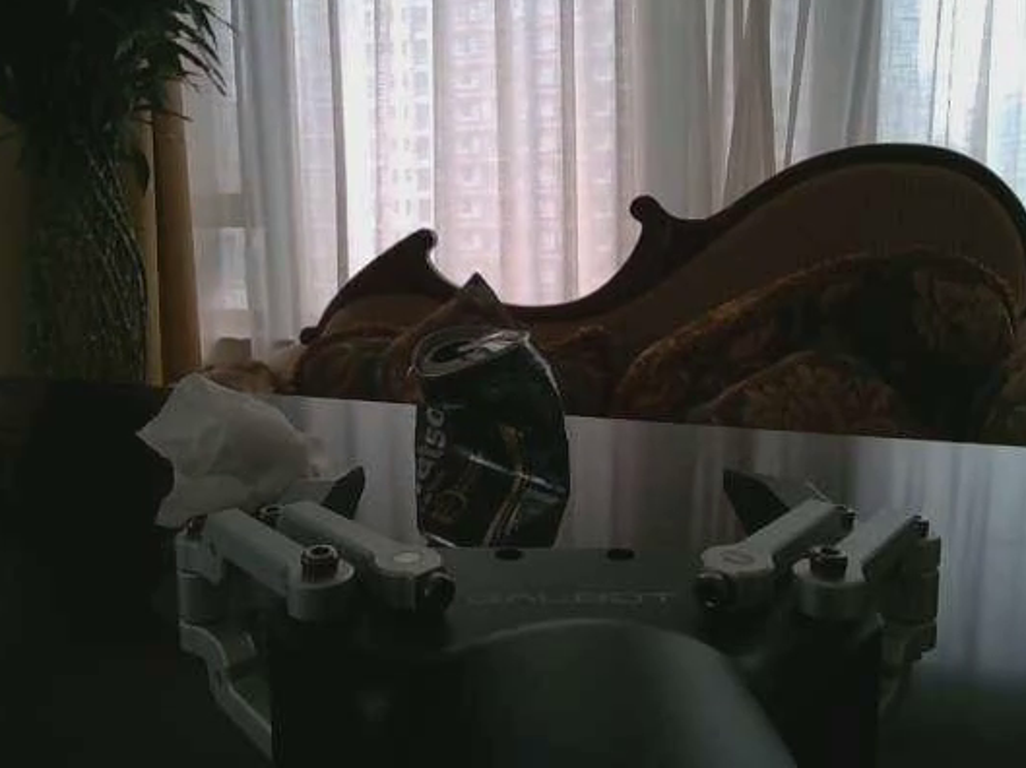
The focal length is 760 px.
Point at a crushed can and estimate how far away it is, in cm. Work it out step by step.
Location: (489, 437)
Opposite edges: (416, 439), (565, 434)
Span in the image = sqrt((565 - 416)**2 + (439 - 434)**2) = 149 px
Actual span ~ 6.5 cm
Distance = focal length * actual span / span in the image = 760 * 6.5 / 149 = 33.2 cm
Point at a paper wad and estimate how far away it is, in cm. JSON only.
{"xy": [229, 445], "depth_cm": 36.0}
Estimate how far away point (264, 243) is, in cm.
267.4
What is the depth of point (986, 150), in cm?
204.5
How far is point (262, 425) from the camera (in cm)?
36.1
